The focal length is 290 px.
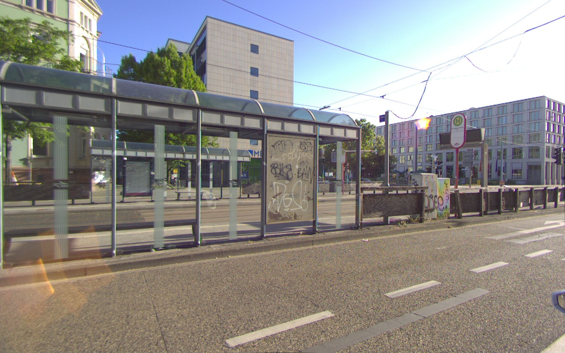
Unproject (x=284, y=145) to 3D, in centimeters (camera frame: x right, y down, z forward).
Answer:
(-1, -69, 635)

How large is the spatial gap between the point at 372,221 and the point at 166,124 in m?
5.81

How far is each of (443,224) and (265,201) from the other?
585 cm

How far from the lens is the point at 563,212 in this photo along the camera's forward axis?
12009mm

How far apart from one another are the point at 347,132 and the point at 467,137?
7066mm

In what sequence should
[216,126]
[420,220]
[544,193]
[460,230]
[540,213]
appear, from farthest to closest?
1. [544,193]
2. [540,213]
3. [420,220]
4. [460,230]
5. [216,126]

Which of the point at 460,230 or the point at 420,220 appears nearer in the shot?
the point at 460,230

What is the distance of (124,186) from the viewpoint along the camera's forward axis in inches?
586

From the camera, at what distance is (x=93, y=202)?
522 inches

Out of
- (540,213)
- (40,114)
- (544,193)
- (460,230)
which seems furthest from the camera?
(544,193)

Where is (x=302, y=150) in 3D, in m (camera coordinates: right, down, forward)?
(0.42, -0.62, 6.65)

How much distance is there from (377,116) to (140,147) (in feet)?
37.1

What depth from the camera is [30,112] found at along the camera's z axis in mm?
5428

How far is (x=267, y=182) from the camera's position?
20.3 feet

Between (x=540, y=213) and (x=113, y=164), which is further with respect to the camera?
(x=540, y=213)

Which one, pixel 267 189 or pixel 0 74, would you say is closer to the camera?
pixel 0 74

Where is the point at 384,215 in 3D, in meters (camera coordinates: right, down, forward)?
(2.88, 1.01, 8.34)

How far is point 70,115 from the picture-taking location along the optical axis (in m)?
5.73

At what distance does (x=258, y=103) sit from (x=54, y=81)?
348 cm

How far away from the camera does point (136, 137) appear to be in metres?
26.4

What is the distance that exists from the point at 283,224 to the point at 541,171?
9868 cm

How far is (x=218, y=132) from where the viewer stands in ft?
23.8

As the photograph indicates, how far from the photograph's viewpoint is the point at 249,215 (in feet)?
35.1
